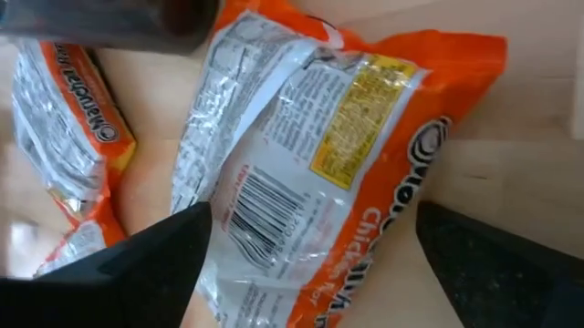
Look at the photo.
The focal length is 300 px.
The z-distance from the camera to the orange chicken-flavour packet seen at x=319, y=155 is 90 millimeters.
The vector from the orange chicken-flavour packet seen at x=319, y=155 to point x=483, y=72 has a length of 49 millimeters.
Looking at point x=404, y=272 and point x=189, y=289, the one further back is point x=404, y=272.
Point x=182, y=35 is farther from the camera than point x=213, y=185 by 36 millimeters.
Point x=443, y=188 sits 100 millimeters from the camera.
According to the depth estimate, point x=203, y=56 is 156 millimeters from the camera.
